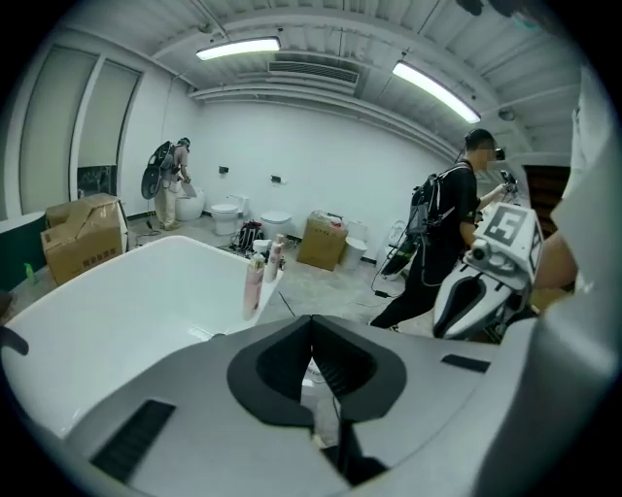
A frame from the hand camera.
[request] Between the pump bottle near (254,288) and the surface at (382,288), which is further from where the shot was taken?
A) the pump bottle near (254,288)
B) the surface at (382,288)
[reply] B
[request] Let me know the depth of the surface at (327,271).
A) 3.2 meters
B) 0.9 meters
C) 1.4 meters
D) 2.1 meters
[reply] D
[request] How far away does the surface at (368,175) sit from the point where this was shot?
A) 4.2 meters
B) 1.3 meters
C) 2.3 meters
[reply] C
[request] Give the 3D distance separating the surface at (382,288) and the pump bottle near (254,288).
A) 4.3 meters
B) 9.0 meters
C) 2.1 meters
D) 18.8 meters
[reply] C
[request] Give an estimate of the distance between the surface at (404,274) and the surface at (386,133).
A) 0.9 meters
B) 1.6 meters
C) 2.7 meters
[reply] C
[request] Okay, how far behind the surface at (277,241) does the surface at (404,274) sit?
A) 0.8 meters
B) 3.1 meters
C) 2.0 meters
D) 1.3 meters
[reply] C
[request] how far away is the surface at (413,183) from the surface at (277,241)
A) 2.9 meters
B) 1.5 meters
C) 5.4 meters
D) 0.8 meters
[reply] A
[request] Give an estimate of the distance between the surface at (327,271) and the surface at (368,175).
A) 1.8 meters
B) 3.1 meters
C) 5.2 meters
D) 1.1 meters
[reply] A
